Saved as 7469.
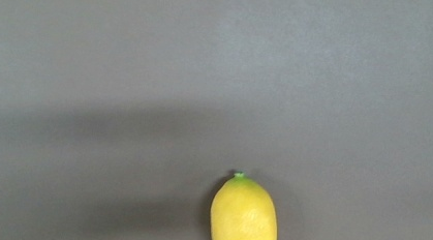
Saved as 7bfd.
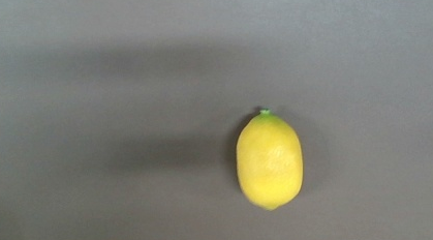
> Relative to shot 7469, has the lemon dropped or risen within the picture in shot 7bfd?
risen
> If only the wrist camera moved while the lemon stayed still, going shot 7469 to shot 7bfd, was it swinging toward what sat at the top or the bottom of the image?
the bottom
